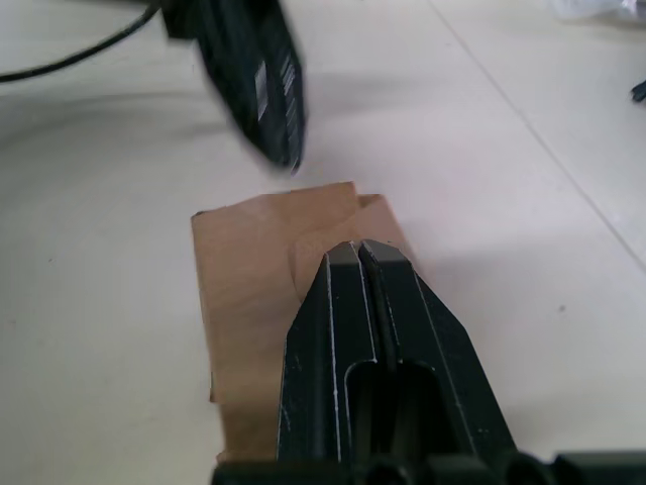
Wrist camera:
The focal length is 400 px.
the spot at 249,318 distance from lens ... 9.9 centimetres
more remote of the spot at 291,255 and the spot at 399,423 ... The spot at 291,255
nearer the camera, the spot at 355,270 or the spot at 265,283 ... The spot at 355,270
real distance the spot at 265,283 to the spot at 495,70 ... 29.1 centimetres
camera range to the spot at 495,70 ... 30.6 centimetres
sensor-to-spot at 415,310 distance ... 6.6 centimetres
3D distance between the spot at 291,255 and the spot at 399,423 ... 5.9 centimetres
